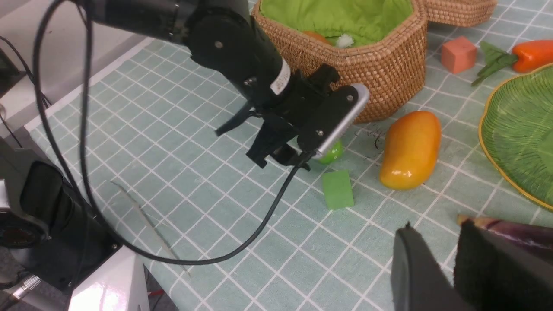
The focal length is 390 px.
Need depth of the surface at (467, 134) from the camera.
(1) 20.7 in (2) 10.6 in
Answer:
1
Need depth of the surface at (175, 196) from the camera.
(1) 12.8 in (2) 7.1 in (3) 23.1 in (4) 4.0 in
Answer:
3
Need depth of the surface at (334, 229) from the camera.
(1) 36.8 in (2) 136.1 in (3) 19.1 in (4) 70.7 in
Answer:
3
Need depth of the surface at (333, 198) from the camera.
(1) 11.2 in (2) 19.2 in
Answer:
2
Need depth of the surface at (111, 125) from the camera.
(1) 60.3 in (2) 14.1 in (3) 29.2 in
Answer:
3
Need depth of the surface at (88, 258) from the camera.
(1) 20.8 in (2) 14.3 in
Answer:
1
